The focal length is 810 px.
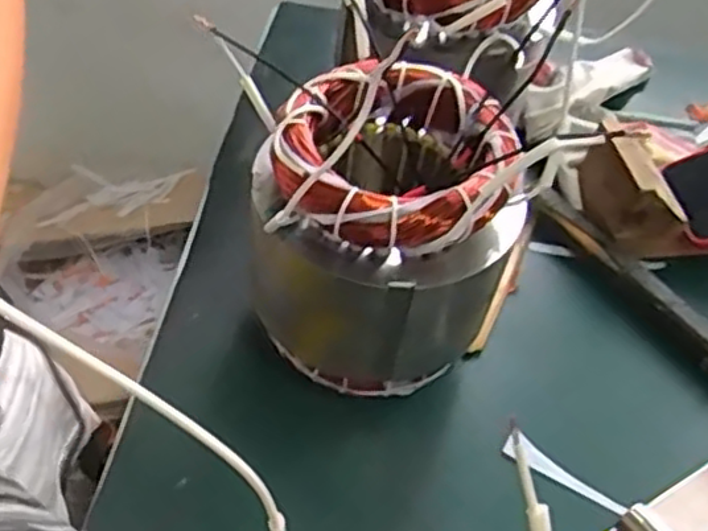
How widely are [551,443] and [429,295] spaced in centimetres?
14.7

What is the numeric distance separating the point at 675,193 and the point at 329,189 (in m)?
0.325

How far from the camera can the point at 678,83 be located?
831 millimetres

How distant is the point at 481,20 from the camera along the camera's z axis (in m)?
0.557

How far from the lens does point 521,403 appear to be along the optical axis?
0.529 meters

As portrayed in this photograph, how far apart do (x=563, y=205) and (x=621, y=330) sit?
0.344 ft

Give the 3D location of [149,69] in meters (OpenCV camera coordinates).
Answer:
(-0.371, -0.350, 1.421)

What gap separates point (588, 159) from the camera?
629 millimetres

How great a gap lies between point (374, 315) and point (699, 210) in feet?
0.968

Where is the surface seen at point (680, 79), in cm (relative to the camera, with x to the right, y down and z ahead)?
(30.4, -17.5, 82.7)

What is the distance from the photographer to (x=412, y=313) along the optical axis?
434 mm

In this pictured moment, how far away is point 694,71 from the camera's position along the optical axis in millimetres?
816

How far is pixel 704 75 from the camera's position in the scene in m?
0.809

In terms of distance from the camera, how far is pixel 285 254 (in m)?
0.439

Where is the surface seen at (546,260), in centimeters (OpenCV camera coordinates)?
(13.8, -0.3, 62.2)

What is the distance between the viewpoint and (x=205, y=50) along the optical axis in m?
1.401
